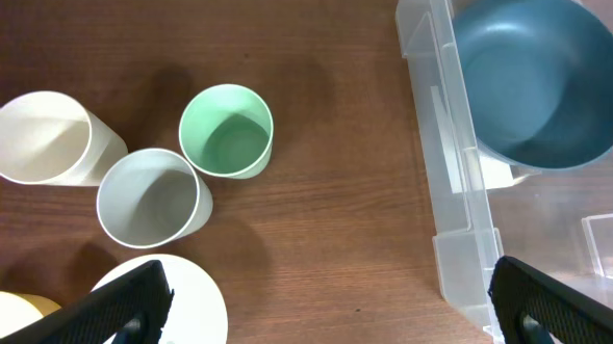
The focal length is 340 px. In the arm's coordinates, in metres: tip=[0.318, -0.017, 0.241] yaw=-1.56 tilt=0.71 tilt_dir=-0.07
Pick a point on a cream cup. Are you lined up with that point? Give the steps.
Cream cup: pixel (47, 138)
Spot straight below the gripper: (315, 253)
Gap right in the image ≈ -0.246 m
Gap up in the image ≈ 0.099 m
Image right, in the arm's axes = (cos(yaw), sin(yaw)) = (cos(-1.56), sin(-1.56)) = (0.011, -1.000)
Image up, in the arm's axes = (-sin(yaw), cos(yaw)) = (1.000, 0.011)
Move = gap right × image right + gap up × image up = -0.246 × (0.011, -1.000) + 0.099 × (1.000, 0.011) = (0.096, 0.247) m
New position = tip + move = (0.318, -0.017) + (0.096, 0.247) = (0.414, 0.230) m
Length of the move = √(0.096² + 0.247²) = 0.265 m
Lined up (within 0.02 m)? 0.265 ≥ 0.02, so no
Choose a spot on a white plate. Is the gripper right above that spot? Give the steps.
White plate: pixel (198, 302)
Spot straight below the gripper: (315, 253)
Gap right in the image ≈ -0.103 m
Gap up in the image ≈ -0.044 m
Image right, in the arm's axes = (cos(yaw), sin(yaw)) = (cos(-1.56), sin(-1.56)) = (0.011, -1.000)
Image up, in the arm's axes = (-sin(yaw), cos(yaw)) = (1.000, 0.011)
Move = gap right × image right + gap up × image up = -0.103 × (0.011, -1.000) + (-0.044) × (1.000, 0.011) = (-0.045, 0.103) m
New position = tip + move = (0.318, -0.017) + (-0.045, 0.103) = (0.273, 0.086) m
Length of the move = √((-0.045)² + 0.103²) = 0.112 m
Lined up (within 0.02 m)? 0.112 ≥ 0.02, so no
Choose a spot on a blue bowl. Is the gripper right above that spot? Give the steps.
Blue bowl: pixel (541, 74)
Spot straight below the gripper: (315, 253)
Gap right in the image ≈ 0.263 m
Gap up in the image ≈ 0.206 m
Image right, in the arm's axes = (cos(yaw), sin(yaw)) = (cos(-1.56), sin(-1.56)) = (0.011, -1.000)
Image up, in the arm's axes = (-sin(yaw), cos(yaw)) = (1.000, 0.011)
Move = gap right × image right + gap up × image up = 0.263 × (0.011, -1.000) + 0.206 × (1.000, 0.011) = (0.209, -0.261) m
New position = tip + move = (0.318, -0.017) + (0.209, -0.261) = (0.527, -0.278) m
Length of the move = √(0.209² + (-0.261)²) = 0.334 m
Lined up (within 0.02 m)? 0.334 ≥ 0.02, so no
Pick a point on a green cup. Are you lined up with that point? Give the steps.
Green cup: pixel (226, 131)
Spot straight below the gripper: (315, 253)
Gap right in the image ≈ -0.095 m
Gap up in the image ≈ 0.121 m
Image right, in the arm's axes = (cos(yaw), sin(yaw)) = (cos(-1.56), sin(-1.56)) = (0.011, -1.000)
Image up, in the arm's axes = (-sin(yaw), cos(yaw)) = (1.000, 0.011)
Move = gap right × image right + gap up × image up = -0.095 × (0.011, -1.000) + 0.121 × (1.000, 0.011) = (0.120, 0.096) m
New position = tip + move = (0.318, -0.017) + (0.120, 0.096) = (0.438, 0.079) m
Length of the move = √(0.120² + 0.096²) = 0.154 m
Lined up (within 0.02 m)? 0.154 ≥ 0.02, so no
